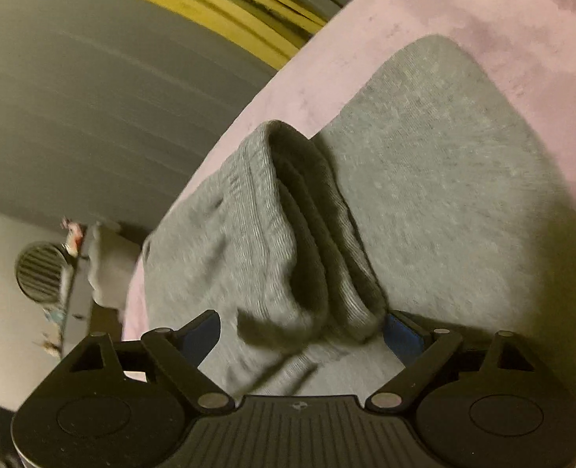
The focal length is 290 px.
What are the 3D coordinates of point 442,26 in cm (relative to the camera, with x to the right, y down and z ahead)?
(13.6, -19.1, 18.4)

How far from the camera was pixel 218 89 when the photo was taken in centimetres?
97.1

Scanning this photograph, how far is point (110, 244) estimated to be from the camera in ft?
4.440

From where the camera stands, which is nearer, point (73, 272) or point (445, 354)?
point (445, 354)

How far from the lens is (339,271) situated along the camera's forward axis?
5.23 inches

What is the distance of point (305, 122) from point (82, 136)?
1.161 m

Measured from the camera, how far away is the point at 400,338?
0.349ft

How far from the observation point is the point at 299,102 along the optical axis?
1.114ft

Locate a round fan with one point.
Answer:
[39, 270]

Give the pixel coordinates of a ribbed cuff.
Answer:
(296, 231)

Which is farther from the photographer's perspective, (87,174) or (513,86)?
(87,174)

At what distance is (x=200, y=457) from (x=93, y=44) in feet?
4.003

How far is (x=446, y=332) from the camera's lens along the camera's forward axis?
0.087 metres

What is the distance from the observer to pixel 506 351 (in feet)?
0.221

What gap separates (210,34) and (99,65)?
0.442m

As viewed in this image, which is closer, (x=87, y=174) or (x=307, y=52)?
(x=307, y=52)

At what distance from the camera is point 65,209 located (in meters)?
1.228

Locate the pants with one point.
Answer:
[433, 199]

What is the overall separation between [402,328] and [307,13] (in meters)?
1.061

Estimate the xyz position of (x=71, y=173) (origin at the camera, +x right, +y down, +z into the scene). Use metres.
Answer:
(-1.042, -0.300, 1.084)
